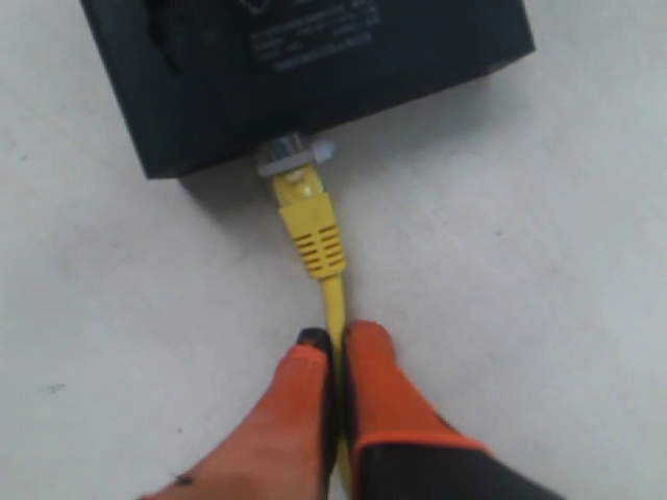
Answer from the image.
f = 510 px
The sideways correction needed to align the end effector with the black network box near <216, 77> is 2.3 cm to the left.
